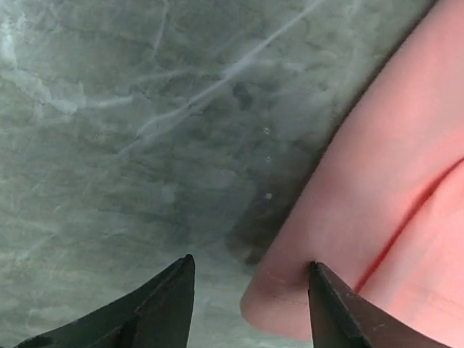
Prompt: Is my end effector aligned on the cloth seen at column 452, row 200 inside 40 millimetres?
Response: No.

Prompt: Along the approach vector, what's the offset from the TCP to the cloth seen at column 452, row 200, in mm? Roughly is fine. Say it as you would aloud.
Response: Twenty-two millimetres.

